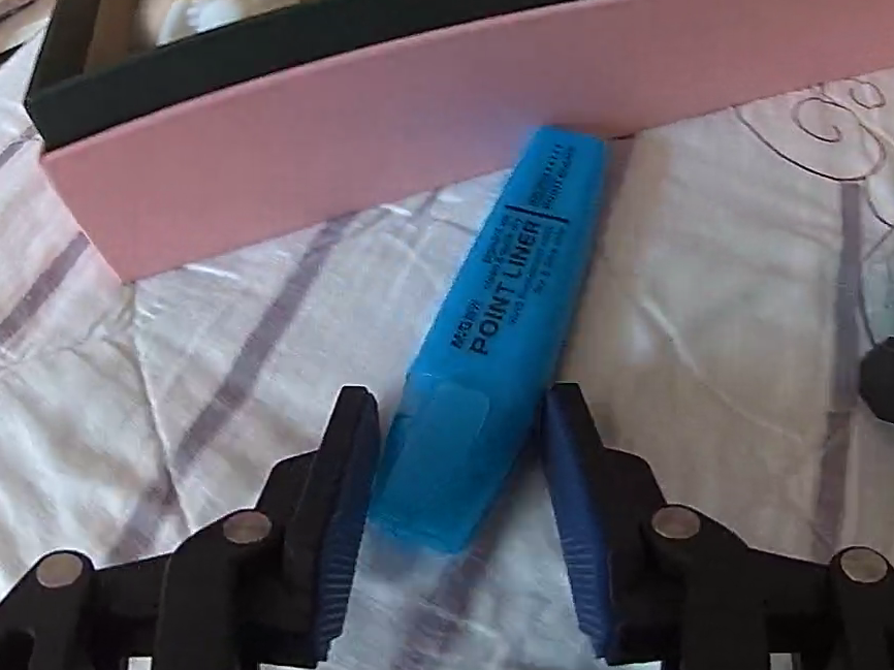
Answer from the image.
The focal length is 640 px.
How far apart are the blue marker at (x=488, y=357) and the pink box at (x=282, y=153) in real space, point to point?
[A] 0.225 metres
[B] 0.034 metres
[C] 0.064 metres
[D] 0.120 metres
C

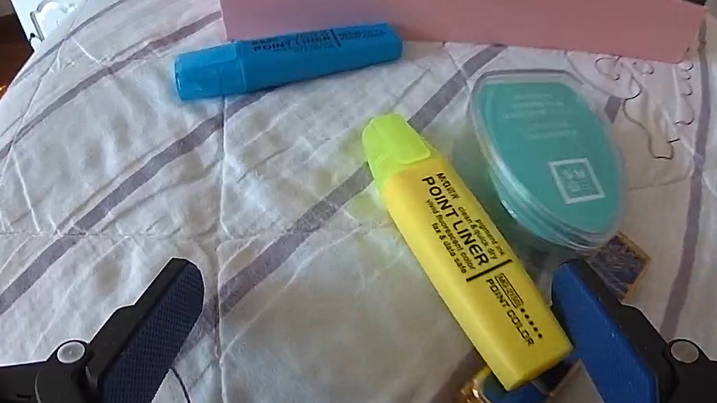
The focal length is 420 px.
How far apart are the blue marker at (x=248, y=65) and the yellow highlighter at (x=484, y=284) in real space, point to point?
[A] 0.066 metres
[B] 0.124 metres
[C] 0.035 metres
B

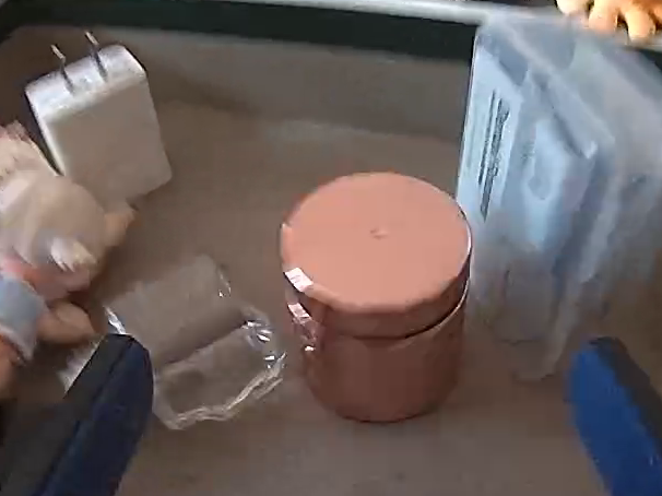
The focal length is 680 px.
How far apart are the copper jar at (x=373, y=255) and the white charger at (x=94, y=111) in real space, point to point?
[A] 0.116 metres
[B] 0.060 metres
A

